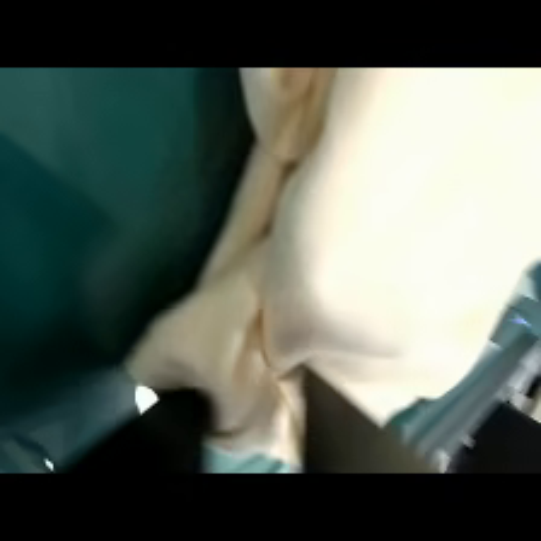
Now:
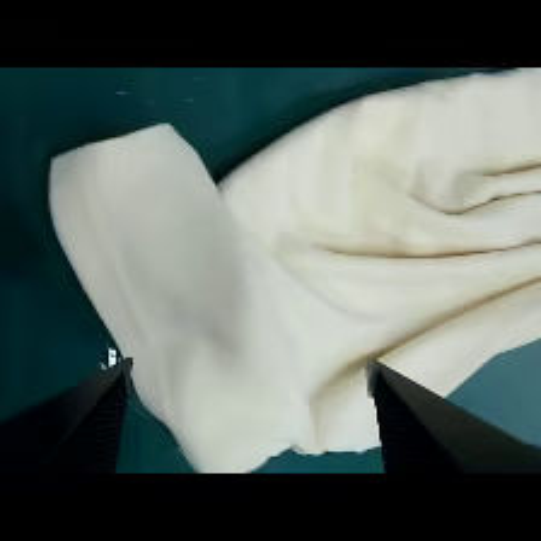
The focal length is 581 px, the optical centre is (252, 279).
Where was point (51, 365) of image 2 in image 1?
out of view
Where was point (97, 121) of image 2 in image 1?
out of view
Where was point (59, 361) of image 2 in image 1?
out of view
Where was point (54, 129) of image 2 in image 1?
out of view
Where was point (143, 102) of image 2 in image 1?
out of view
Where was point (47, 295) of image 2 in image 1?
out of view
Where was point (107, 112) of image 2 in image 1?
out of view
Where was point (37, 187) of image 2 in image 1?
out of view
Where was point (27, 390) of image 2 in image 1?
out of view
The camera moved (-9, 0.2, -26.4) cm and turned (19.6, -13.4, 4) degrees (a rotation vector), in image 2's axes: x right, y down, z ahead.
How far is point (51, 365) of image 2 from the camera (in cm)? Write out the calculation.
Same point in image 1: out of view, so can't triangulate
Depth by eye: about 26.8 cm
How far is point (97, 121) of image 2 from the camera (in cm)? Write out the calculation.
Same point in image 1: out of view, so can't triangulate
Depth by eye: about 25.7 cm
